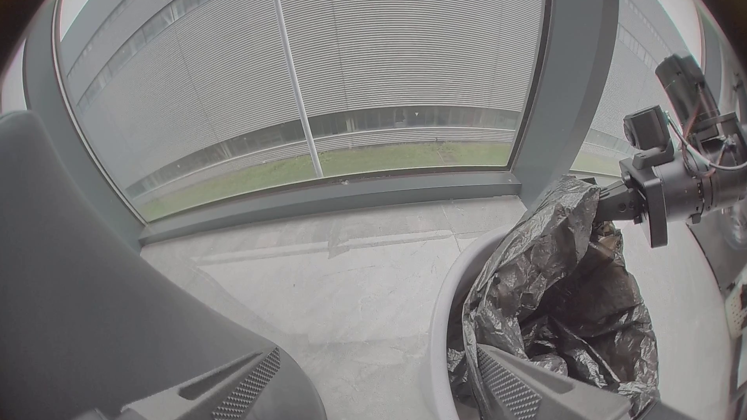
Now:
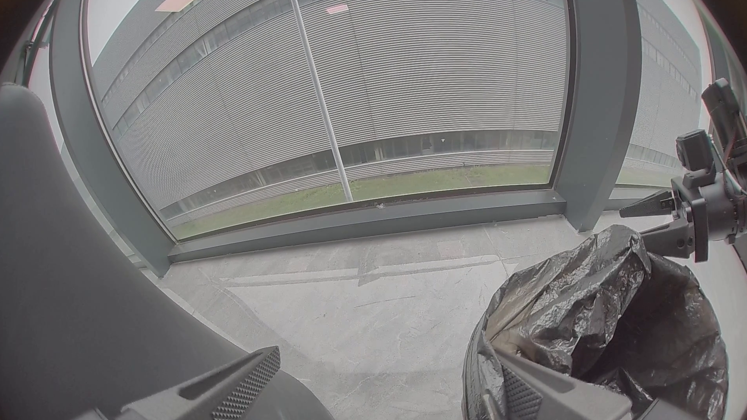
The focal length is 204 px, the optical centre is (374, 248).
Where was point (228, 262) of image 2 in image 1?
[199, 240]
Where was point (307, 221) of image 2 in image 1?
[275, 198]
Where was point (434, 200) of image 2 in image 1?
[396, 178]
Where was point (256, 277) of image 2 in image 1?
[229, 253]
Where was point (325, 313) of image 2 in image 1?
[294, 283]
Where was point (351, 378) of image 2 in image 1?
[319, 338]
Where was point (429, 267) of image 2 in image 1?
[388, 240]
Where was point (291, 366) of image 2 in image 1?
[267, 332]
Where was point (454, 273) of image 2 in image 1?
[410, 245]
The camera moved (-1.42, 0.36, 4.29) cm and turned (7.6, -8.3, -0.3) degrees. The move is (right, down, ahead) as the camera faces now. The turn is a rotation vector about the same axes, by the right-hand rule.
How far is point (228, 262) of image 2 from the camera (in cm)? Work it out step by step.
Match in image 1: (199, 240)
Lens distortion: too large to triangulate
Depth by eye: about 54.2 cm
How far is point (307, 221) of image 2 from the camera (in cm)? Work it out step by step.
Match in image 1: (275, 198)
Lens distortion: small
Corrected for the turn = (275, 198) rotated by (-7.6, 8.3, 0.3) degrees = (311, 228)
Parallax in y = 228 - 221 = 7 px, too small to triangulate
Depth by eye: about 53.1 cm
